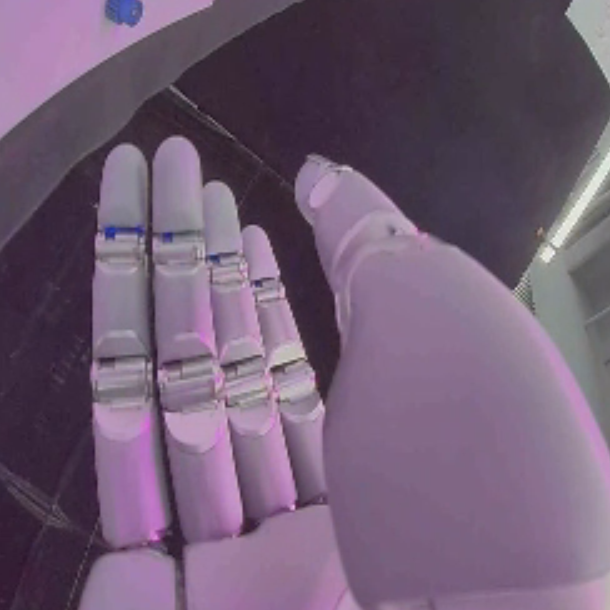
- what is distance of the spot at pixel [521, 161] to the camera
Report lengths in millimetres. Reply in plain English.
- 867 mm.
- Given the spot at pixel [576, 333] and the spot at pixel [428, 83], return the one closer to the camera. Reply in plain English.
- the spot at pixel [428, 83]
- Estimate the distance between the camera and the spot at pixel [518, 163]. Report lengths in millimetres. Reply in plain English.
- It's about 871 mm away.
